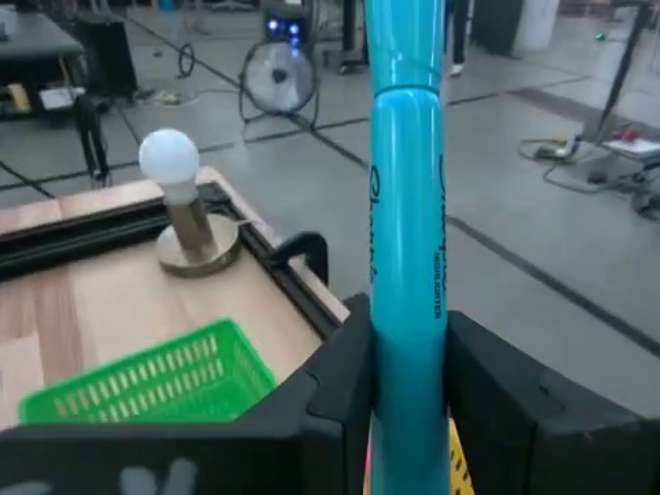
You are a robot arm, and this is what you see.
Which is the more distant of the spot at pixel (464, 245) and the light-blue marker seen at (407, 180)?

spot at pixel (464, 245)

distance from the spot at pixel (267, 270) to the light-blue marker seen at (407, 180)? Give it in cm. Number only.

44.1

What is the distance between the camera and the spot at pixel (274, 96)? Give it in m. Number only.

3.281

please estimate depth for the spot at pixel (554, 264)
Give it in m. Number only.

1.942

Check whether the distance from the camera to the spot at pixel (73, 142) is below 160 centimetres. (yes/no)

No

